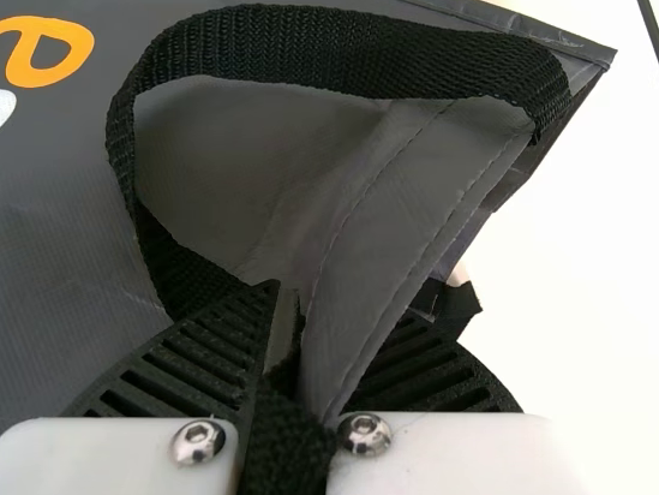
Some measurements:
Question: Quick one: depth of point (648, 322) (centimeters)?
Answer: About 35 centimeters

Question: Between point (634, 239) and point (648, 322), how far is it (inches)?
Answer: About 3 inches

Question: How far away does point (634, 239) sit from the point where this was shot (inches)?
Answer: About 15 inches

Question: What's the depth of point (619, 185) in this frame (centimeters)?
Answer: About 40 centimeters

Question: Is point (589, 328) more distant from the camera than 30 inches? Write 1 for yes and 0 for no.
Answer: 0

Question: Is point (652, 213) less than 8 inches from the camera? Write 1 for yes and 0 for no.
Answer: 0

